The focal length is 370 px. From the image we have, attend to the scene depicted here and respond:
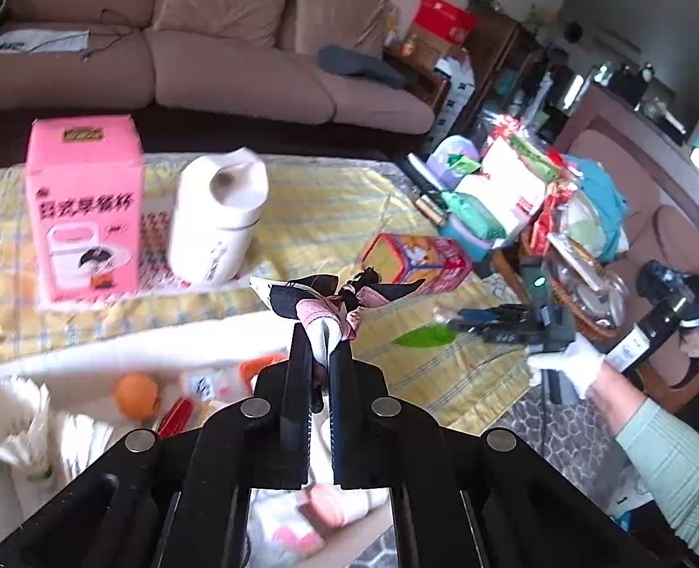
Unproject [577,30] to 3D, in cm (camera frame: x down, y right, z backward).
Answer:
(-243.3, 241.1, -256.5)

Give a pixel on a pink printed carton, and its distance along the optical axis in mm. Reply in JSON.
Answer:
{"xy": [84, 209], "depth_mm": 235}

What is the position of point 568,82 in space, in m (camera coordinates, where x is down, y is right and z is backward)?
(-1.915, 2.263, -2.837)

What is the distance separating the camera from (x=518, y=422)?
454 millimetres

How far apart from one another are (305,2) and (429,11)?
1.072m

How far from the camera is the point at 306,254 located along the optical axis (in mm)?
506

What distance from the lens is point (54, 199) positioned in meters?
0.211

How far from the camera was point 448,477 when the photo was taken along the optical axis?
0.065 metres

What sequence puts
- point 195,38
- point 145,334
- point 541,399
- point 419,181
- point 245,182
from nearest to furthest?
point 145,334
point 245,182
point 541,399
point 419,181
point 195,38

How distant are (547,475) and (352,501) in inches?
9.33

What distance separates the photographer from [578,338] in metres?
0.430

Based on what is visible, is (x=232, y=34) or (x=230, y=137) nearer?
(x=230, y=137)

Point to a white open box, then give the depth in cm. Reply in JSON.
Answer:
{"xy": [21, 371], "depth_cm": 18.0}

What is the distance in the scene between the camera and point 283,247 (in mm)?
493

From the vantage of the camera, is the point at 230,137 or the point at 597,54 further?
the point at 597,54

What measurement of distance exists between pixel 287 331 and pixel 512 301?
0.498 metres

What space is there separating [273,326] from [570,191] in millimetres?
838

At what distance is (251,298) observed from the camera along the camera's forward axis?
408 mm

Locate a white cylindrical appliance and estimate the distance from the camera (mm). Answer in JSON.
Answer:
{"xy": [219, 221], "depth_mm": 321}

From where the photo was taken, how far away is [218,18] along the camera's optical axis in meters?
1.067
